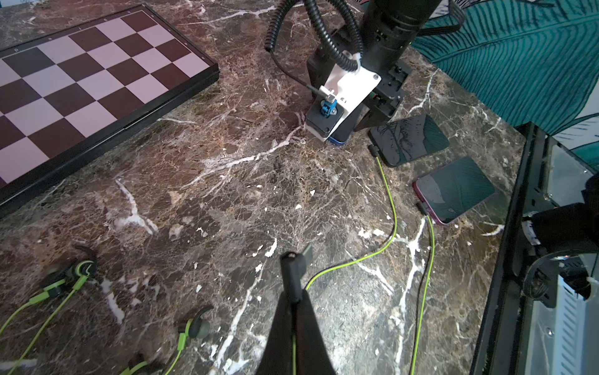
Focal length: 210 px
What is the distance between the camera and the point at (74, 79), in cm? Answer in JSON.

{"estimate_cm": 22.7}

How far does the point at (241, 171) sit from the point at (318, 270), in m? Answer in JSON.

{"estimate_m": 0.144}

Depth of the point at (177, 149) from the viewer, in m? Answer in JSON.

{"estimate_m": 0.255}

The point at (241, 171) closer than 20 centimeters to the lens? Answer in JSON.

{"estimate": false}

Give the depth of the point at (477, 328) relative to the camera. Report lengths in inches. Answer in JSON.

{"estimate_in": 10.1}

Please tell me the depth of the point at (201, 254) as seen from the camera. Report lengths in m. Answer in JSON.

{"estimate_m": 0.215}

